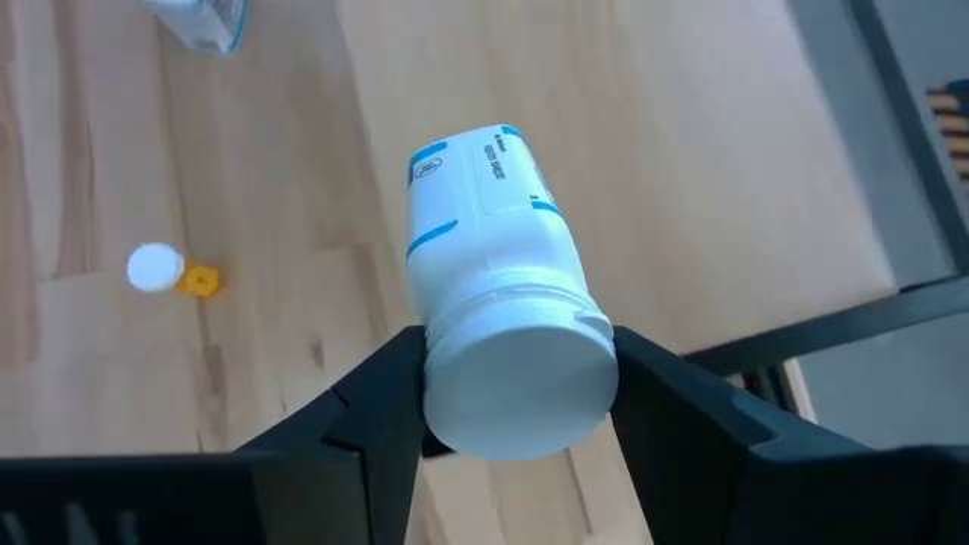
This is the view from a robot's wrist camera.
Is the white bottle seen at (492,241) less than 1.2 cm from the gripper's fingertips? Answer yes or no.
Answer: no
